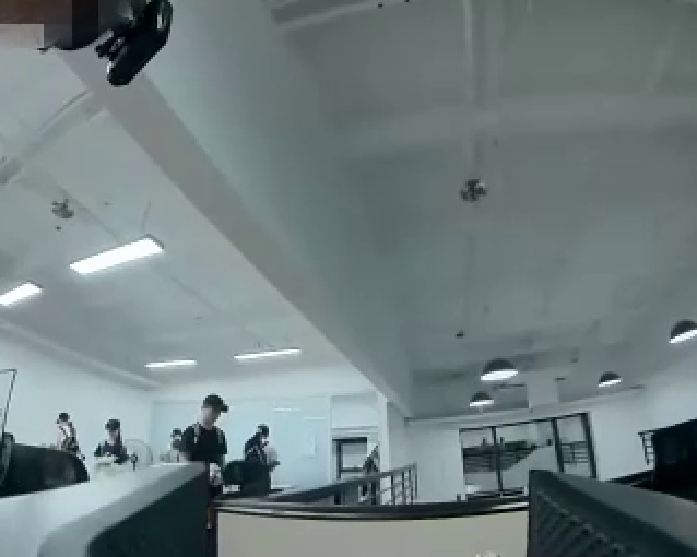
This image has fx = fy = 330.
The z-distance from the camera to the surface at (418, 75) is 225.7cm.
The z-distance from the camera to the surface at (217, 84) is 123.7cm.
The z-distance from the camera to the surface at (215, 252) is 384.3cm.
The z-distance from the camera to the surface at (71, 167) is 259.7cm.
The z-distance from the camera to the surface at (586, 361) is 574.1cm.
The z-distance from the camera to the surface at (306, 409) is 554.0cm.
